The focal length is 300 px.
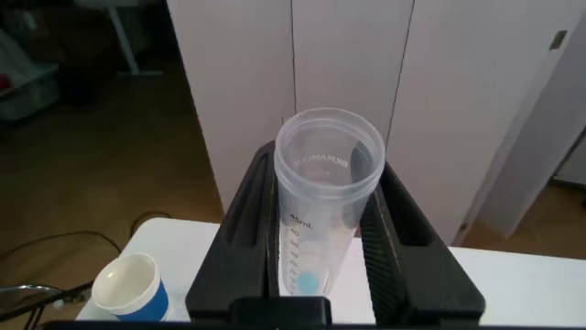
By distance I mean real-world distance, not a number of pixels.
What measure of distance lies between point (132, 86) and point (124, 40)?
22.15 inches

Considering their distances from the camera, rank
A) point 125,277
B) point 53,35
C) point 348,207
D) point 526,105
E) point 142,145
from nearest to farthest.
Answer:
1. point 348,207
2. point 125,277
3. point 526,105
4. point 142,145
5. point 53,35

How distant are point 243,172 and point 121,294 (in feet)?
3.130

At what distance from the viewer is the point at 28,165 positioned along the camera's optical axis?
2008mm

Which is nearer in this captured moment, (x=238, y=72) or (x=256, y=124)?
(x=238, y=72)

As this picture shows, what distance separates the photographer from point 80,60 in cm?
263.0

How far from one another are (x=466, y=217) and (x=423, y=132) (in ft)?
1.204

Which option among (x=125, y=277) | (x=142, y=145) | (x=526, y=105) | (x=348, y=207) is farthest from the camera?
(x=142, y=145)

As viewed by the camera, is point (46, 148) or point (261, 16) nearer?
point (261, 16)

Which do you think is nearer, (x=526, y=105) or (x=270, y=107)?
(x=526, y=105)

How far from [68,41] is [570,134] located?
342.9 centimetres

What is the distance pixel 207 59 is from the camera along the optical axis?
993mm

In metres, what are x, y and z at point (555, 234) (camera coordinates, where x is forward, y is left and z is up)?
(1.293, -1.182, -0.310)

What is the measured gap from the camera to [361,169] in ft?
0.345

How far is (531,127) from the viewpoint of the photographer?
102.9cm

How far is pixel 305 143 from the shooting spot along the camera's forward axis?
109 mm

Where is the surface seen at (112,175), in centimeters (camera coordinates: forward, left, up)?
(186.8, 111.4, -7.4)

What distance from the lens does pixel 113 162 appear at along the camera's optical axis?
1.967 metres

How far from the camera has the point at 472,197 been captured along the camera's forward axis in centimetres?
104.5

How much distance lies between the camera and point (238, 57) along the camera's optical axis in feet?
3.391

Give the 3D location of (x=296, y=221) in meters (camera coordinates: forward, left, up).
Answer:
(0.102, -0.003, -0.020)

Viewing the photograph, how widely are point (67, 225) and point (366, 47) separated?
172.8 cm

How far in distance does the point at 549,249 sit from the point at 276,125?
1.274m
